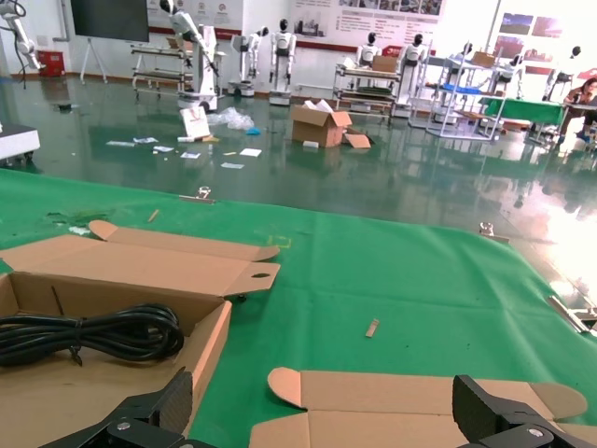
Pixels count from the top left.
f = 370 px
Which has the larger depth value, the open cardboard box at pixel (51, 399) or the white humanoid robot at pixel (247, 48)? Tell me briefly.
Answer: The farther one is the white humanoid robot.
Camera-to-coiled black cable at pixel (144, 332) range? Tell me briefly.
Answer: The depth is 14.3 in.
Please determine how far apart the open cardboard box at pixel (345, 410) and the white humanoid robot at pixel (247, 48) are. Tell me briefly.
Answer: 238.7 in
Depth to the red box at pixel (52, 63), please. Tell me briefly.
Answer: The red box at pixel (52, 63) sits about 221.5 in away.
